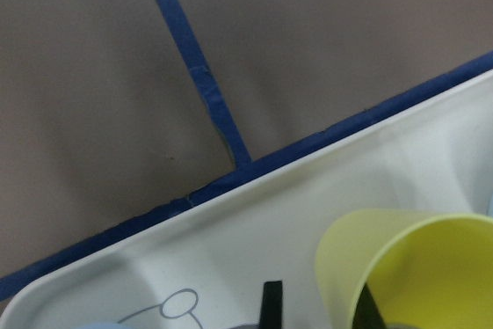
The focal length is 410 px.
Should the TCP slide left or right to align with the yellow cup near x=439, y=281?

Right.

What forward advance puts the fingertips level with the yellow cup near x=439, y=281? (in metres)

0.037 metres.

